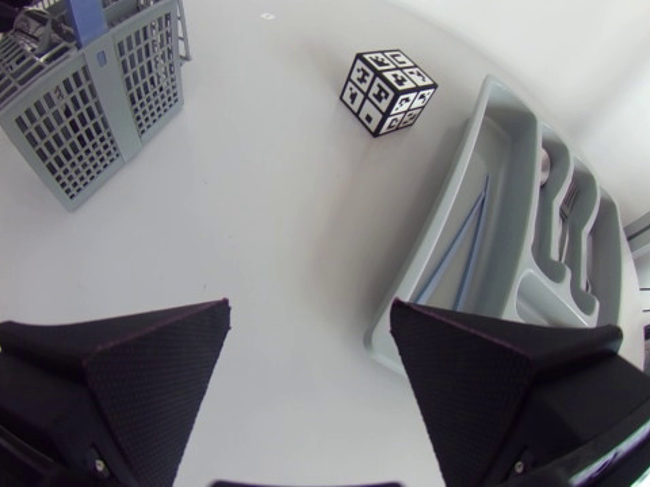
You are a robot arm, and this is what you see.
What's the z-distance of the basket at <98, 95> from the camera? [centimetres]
13.5 centimetres.
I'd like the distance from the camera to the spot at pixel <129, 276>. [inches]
Somewhere near 7.1 inches.
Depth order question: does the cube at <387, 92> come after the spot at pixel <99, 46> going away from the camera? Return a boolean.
True
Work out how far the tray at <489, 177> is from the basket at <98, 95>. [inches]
My estimate is 14.4 inches.
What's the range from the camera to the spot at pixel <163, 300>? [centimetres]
It's 18.1 centimetres away.
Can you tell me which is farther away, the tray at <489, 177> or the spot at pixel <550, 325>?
That would be the tray at <489, 177>.
